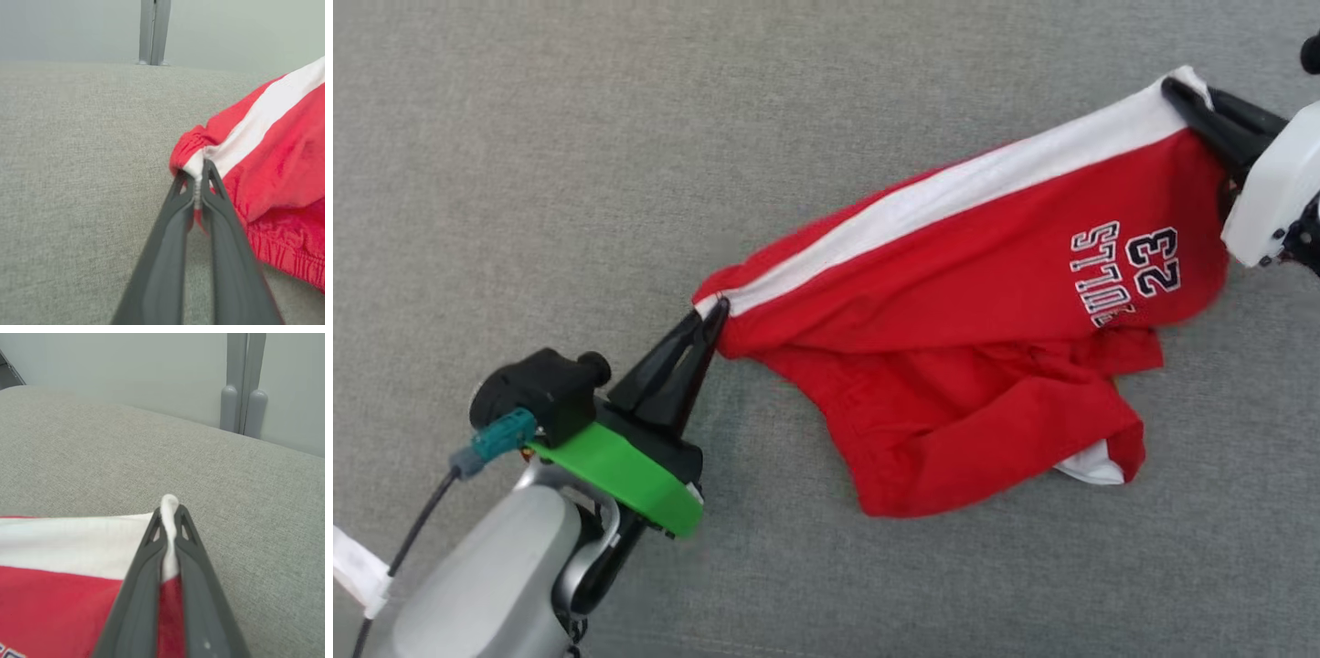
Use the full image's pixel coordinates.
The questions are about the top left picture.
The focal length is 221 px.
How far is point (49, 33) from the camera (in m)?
0.523
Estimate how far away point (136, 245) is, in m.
0.141
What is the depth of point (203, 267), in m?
0.140
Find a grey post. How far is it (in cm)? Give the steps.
Location: (154, 32)
Opposite edges: (140, 31), (167, 33)
Apparent size = √((167 - 140)² + (33 - 31)²) = 27 px
Real size ≈ 7.4 cm
Depth = focal length × real size / apparent size = 221 × 7.4 / 27 = 60.6 cm
